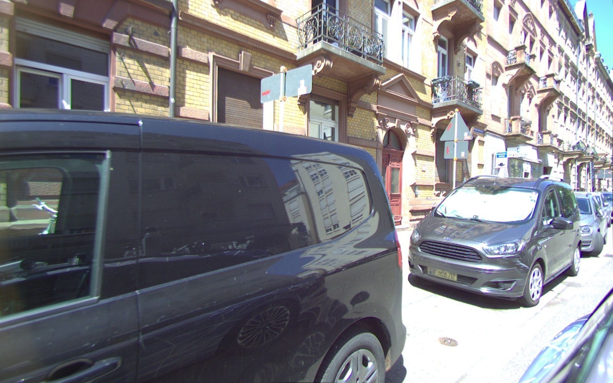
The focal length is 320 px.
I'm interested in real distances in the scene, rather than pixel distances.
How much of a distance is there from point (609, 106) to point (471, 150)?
4224 cm

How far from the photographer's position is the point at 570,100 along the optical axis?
2656 centimetres

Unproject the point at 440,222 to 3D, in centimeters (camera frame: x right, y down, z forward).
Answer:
(193, 47, 443)

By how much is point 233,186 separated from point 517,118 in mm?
18883

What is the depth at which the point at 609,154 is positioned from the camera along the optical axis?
136ft

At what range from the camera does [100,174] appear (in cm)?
110

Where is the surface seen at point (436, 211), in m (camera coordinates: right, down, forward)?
(2.21, 0.38, 5.21)

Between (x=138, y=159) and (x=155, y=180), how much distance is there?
0.32 ft

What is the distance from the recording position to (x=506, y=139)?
16.8 metres

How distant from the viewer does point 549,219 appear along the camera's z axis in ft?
14.2

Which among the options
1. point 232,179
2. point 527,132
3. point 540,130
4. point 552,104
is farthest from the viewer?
point 552,104

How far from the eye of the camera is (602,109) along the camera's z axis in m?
37.7

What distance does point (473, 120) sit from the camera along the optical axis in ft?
40.4

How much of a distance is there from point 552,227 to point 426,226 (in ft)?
5.15

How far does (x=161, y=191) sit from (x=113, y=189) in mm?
174

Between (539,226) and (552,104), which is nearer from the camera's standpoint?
(539,226)

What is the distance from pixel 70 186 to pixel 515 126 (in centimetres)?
1938

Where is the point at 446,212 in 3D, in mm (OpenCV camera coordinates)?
(2259, 365, 4972)

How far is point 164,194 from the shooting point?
122cm

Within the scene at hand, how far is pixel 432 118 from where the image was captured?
11.5 metres

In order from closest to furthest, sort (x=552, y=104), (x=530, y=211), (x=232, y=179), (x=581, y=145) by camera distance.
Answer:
(x=232, y=179) → (x=530, y=211) → (x=552, y=104) → (x=581, y=145)

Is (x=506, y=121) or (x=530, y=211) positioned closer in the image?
(x=530, y=211)

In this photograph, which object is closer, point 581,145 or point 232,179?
point 232,179
